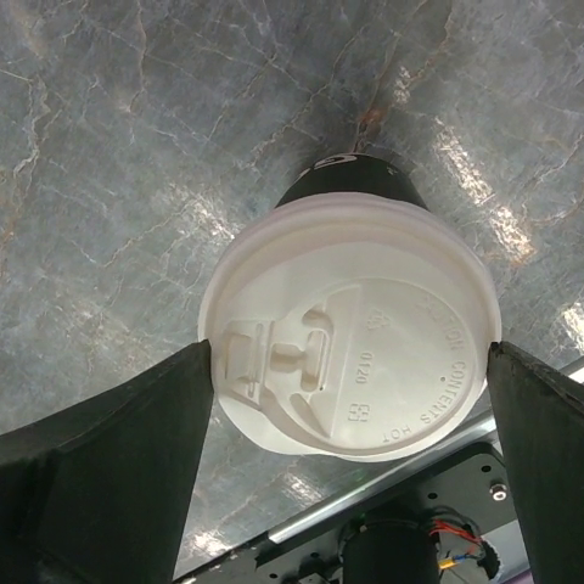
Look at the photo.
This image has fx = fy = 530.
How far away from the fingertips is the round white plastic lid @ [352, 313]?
Approximately 0.017 meters.
